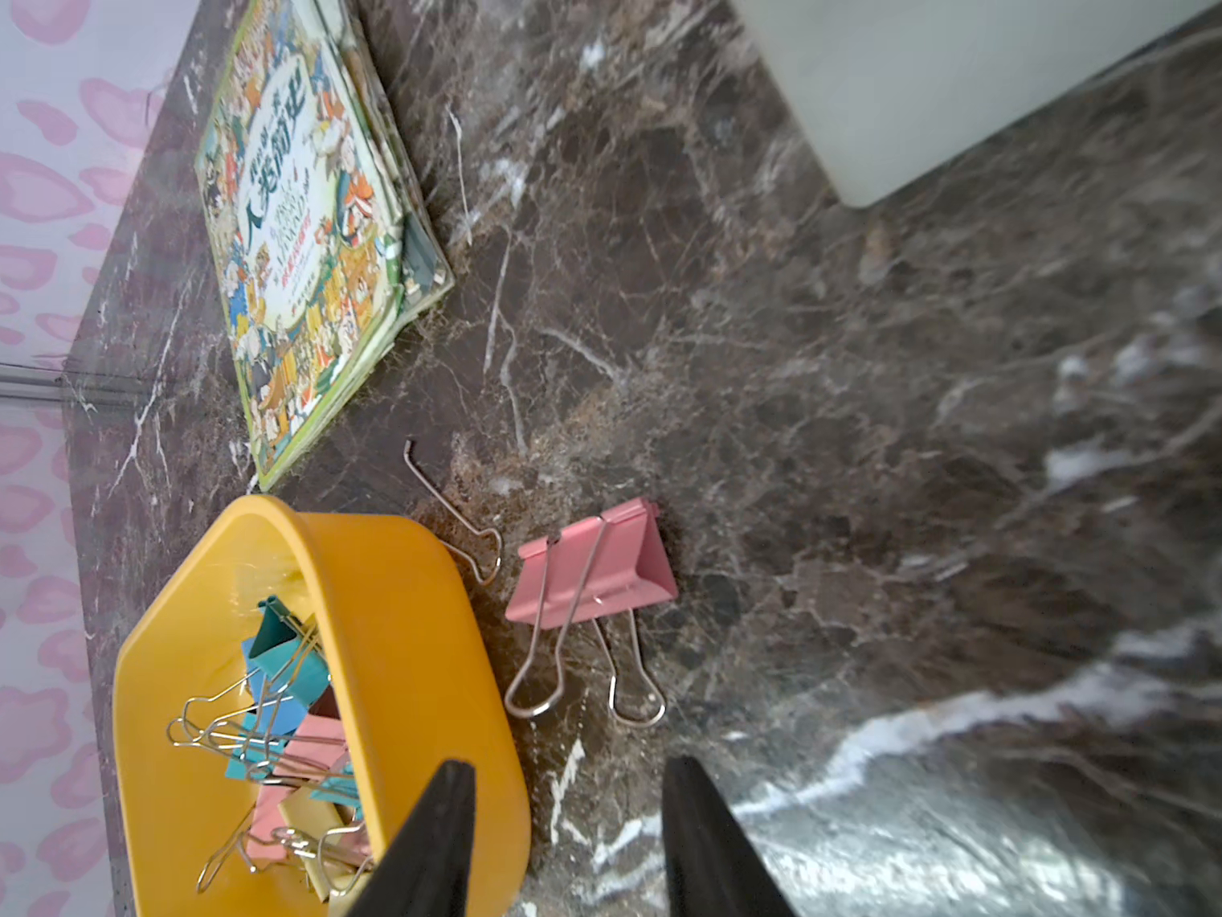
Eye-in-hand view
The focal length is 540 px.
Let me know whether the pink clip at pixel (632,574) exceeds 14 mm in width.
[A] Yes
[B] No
A
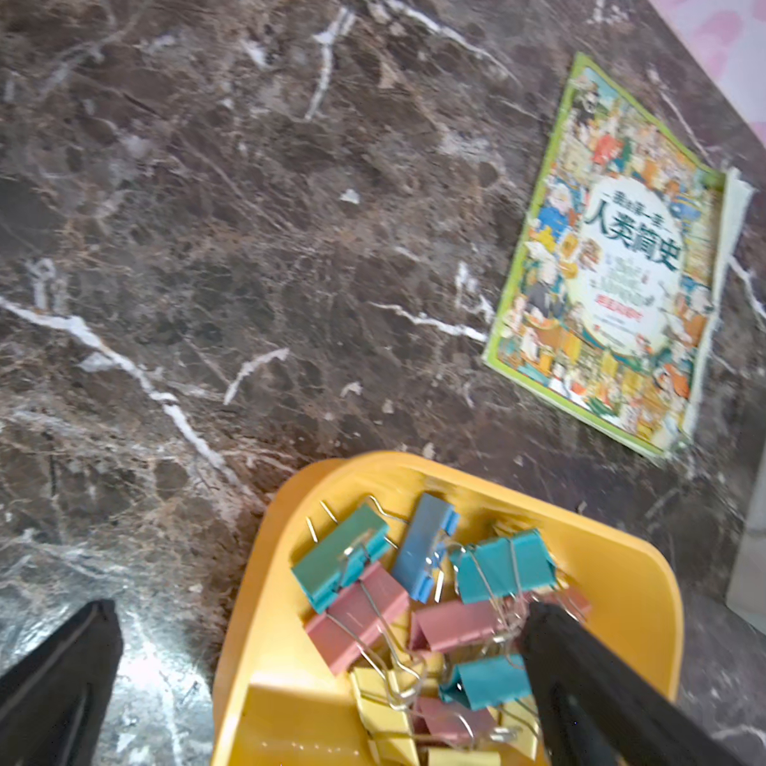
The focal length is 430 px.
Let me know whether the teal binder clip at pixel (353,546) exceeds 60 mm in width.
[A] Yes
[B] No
B
